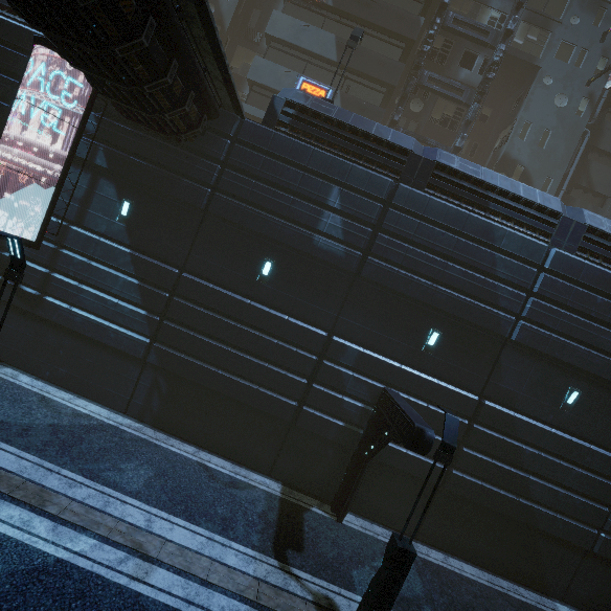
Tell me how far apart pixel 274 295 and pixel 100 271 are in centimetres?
648

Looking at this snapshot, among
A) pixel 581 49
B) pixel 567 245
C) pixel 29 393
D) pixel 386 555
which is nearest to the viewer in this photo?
pixel 386 555

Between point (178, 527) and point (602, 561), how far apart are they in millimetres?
15501

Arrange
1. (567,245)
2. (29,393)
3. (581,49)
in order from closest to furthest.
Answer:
(29,393), (567,245), (581,49)

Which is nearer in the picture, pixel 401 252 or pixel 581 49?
pixel 401 252

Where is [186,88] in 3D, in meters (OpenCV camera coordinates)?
(-3.52, -6.40, 9.80)

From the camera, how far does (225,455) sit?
12625 millimetres

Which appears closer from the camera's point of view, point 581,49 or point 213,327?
point 213,327

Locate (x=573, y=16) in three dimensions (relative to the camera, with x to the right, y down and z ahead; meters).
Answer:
(18.68, -20.18, 24.20)

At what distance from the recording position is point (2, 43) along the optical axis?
11947 mm

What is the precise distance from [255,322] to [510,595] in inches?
517

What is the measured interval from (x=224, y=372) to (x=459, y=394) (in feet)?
28.4

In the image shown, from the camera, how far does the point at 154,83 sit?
335 inches

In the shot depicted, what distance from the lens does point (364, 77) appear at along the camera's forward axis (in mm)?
21623

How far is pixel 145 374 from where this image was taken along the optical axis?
1248 centimetres

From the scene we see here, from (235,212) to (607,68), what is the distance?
90.4 ft

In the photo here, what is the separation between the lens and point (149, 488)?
954 cm

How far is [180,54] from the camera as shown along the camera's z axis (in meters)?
8.65

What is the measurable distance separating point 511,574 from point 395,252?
12920 mm

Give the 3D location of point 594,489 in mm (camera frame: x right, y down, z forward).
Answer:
(10532, 6710, 12560)

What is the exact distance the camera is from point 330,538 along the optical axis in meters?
10.8

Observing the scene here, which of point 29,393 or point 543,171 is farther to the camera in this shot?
point 543,171

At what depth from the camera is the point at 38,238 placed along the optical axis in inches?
457
